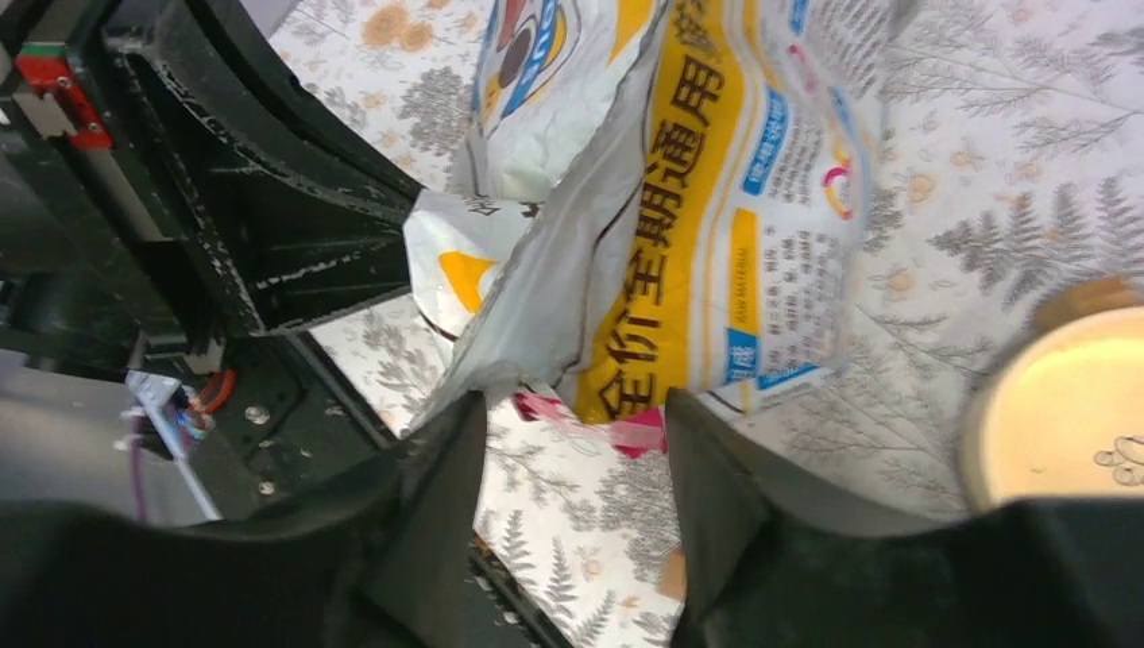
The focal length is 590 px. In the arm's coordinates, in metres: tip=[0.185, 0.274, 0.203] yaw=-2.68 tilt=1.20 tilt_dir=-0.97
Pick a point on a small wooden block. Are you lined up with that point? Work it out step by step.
Small wooden block: pixel (1090, 297)
Where the gripper would land if lowered vertically: (574, 402)
Gap right in the image ≈ 0.177 m
Gap up in the image ≈ 0.060 m
Image right, in the arm's axes = (cos(yaw), sin(yaw)) = (cos(-2.68), sin(-2.68)) = (-0.895, -0.445)
Image up, in the arm's axes = (-sin(yaw), cos(yaw)) = (0.445, -0.895)
Move = gap right × image right + gap up × image up = 0.177 × (-0.895, -0.445) + 0.060 × (0.445, -0.895) = (-0.132, -0.132) m
Goal = tip + move = (0.185, 0.274) + (-0.132, -0.132) = (0.053, 0.142) m
Distance to move = √((-0.132)² + (-0.132)²) = 0.187 m
Lined up (within 0.02 m)? 0.187 ≥ 0.02, so no
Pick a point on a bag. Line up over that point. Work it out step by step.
Bag: pixel (669, 284)
Where the gripper would land if lowered vertically: (574, 402)
Gap right in the image ≈ 0.024 m
Gap up in the image ≈ 0.033 m
Image right, in the arm's axes = (cos(yaw), sin(yaw)) = (cos(-2.68), sin(-2.68)) = (-0.895, -0.445)
Image up, in the arm's axes = (-sin(yaw), cos(yaw)) = (0.445, -0.895)
Move = gap right × image right + gap up × image up = 0.024 × (-0.895, -0.445) + 0.033 × (0.445, -0.895) = (-0.007, -0.040) m
Goal = tip + move = (0.185, 0.274) + (-0.007, -0.040) = (0.178, 0.234) m
Distance to move = √((-0.007)² + (-0.040)²) = 0.041 m
Lined up to begin with (within 0.02 m)? 0.041 ≥ 0.02, so no
